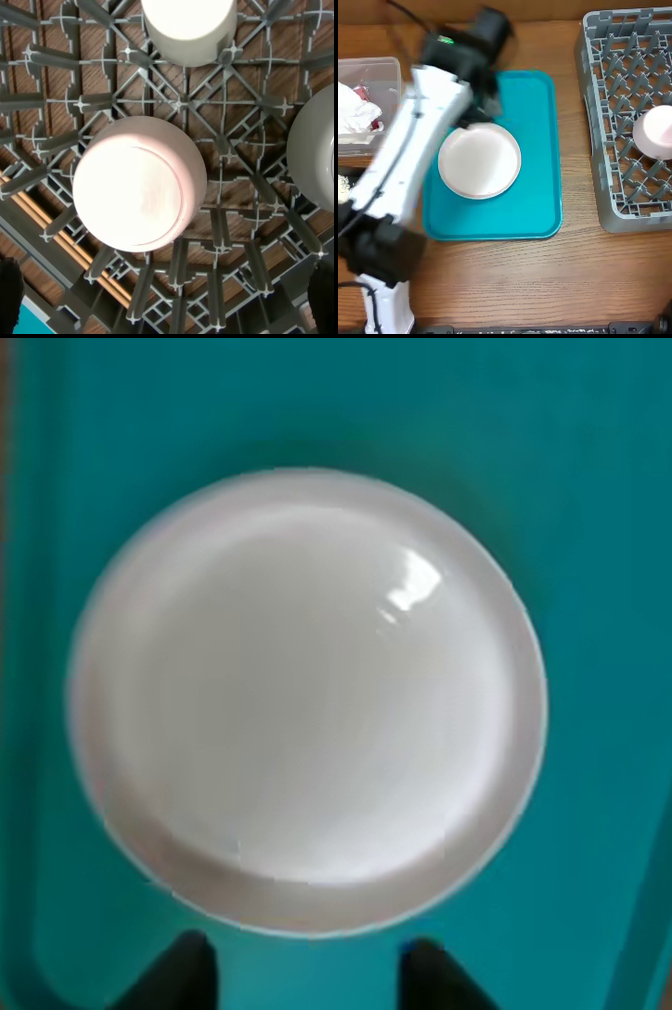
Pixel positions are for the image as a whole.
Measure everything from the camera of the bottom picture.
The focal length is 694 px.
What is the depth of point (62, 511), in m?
0.273
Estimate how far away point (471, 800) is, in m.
0.298
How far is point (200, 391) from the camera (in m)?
0.263
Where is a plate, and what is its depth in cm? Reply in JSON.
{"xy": [309, 700], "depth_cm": 28.8}
